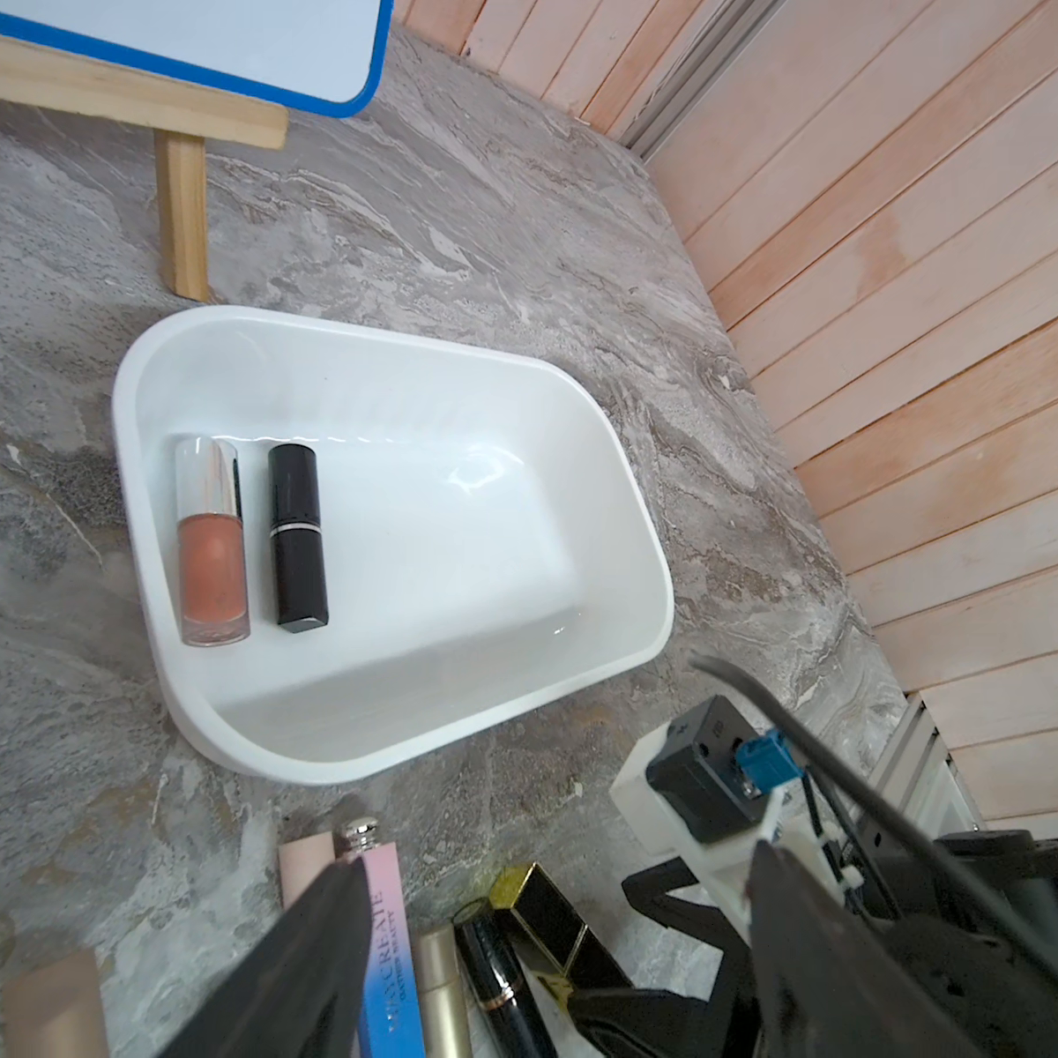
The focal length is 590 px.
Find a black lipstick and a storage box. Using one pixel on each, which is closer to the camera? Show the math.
Black lipstick: at (294, 541), depth ≈ 24.0 cm
Storage box: at (458, 548), depth ≈ 31.8 cm
Depths: 24.0 < 31.8
Answer: black lipstick
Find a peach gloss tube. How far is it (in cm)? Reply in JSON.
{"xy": [211, 548], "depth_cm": 21.6}
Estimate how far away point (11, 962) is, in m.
0.163
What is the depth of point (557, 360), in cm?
45.3
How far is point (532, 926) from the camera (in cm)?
23.9
